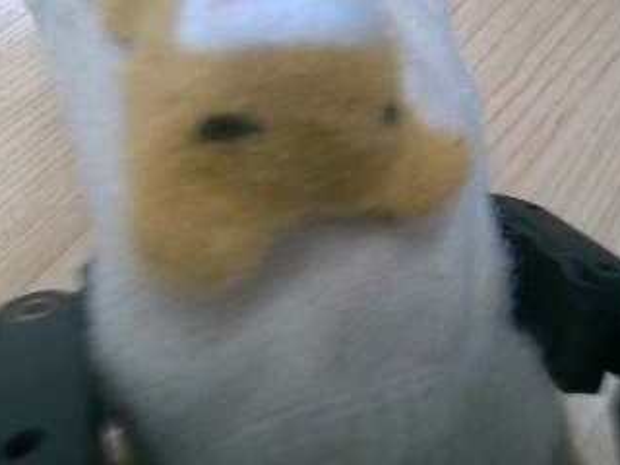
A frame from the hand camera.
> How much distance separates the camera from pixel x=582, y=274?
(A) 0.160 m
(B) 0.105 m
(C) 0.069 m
C
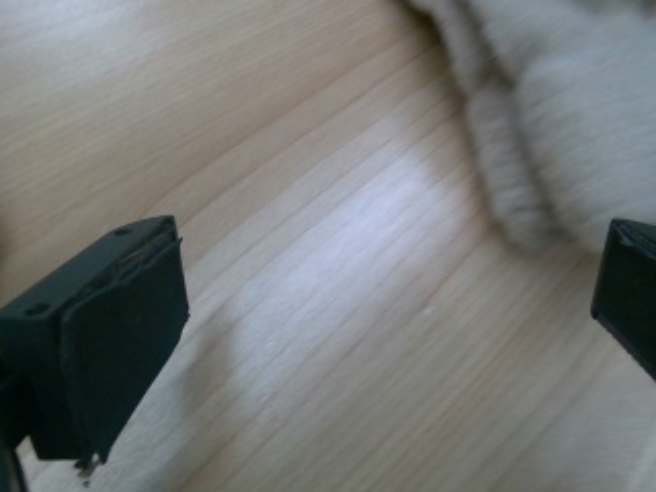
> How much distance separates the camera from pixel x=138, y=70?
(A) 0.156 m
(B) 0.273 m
A
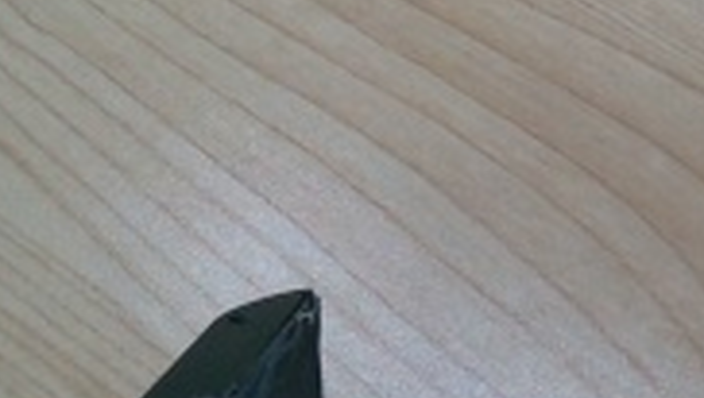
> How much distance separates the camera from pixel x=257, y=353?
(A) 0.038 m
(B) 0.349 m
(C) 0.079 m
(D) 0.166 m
C
